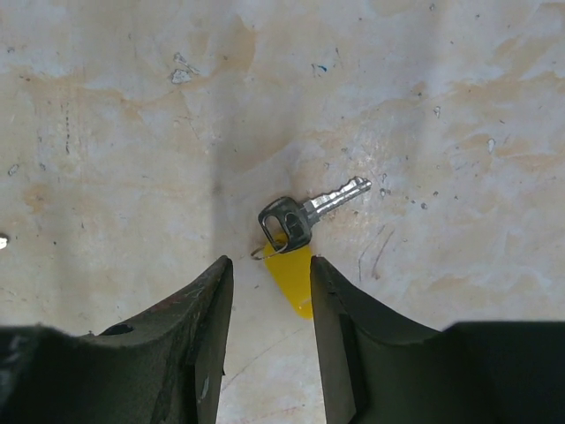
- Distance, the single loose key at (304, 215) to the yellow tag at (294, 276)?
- 30 mm
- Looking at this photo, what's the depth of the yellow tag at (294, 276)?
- 168 mm
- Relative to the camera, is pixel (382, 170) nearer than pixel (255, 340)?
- yes
